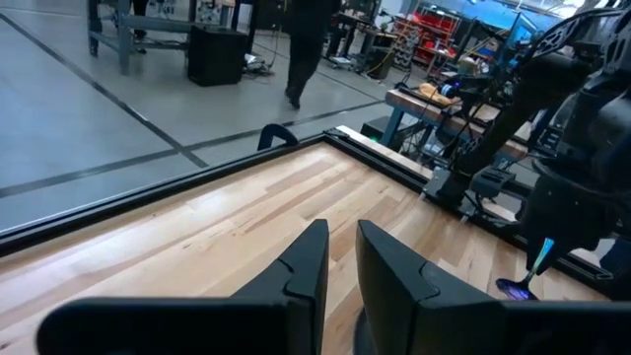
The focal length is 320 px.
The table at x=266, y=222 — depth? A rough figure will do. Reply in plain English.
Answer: Looks like 2 ft.
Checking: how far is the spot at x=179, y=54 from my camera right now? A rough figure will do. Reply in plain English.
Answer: Roughly 15 ft.
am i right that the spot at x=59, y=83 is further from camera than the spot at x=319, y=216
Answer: Yes.
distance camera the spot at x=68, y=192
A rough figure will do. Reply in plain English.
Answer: Its depth is about 6 ft.
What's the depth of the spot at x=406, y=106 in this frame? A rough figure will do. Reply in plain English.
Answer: About 6 ft from the camera.
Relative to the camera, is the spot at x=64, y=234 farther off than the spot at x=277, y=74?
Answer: No.
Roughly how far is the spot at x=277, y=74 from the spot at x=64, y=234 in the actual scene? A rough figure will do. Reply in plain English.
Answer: Estimated: 16 ft.
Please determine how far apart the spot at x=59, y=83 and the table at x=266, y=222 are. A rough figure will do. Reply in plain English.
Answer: Roughly 11 ft.
